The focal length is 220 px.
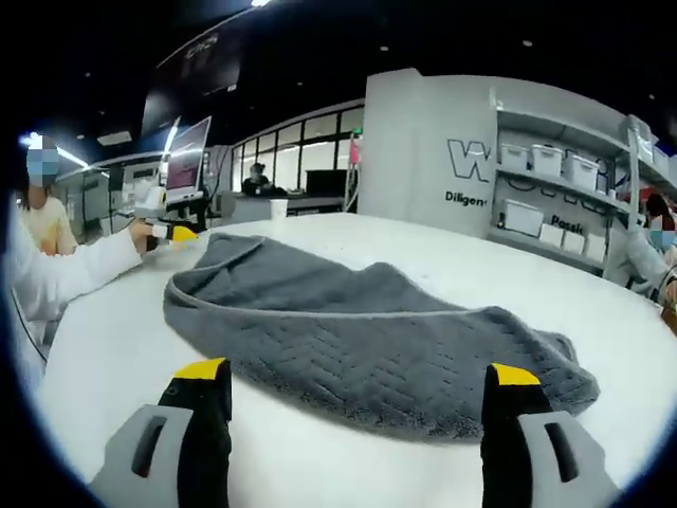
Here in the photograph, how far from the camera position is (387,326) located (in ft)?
0.71

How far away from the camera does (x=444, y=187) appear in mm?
2337

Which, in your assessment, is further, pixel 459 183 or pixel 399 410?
pixel 459 183

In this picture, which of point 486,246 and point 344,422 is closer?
point 344,422

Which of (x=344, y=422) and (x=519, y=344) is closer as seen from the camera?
(x=344, y=422)

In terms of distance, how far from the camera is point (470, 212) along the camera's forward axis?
222.6 centimetres

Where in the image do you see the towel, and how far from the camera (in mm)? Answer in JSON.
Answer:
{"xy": [360, 329], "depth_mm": 210}

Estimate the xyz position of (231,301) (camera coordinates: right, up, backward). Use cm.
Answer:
(-14.8, -4.6, -24.6)

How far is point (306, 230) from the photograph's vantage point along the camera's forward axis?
706 millimetres

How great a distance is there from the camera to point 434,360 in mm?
171

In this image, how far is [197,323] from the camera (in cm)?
19.3

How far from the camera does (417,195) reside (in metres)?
2.54

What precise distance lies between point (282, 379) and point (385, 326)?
0.11 meters

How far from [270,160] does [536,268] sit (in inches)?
230.76

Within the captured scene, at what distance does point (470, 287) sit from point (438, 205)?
2.36 m

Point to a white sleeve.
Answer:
(63, 276)

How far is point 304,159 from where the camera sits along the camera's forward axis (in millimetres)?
4314

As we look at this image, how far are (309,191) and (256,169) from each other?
1.24 m

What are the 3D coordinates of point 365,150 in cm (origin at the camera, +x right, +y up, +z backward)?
(19.2, 149.4, -268.4)
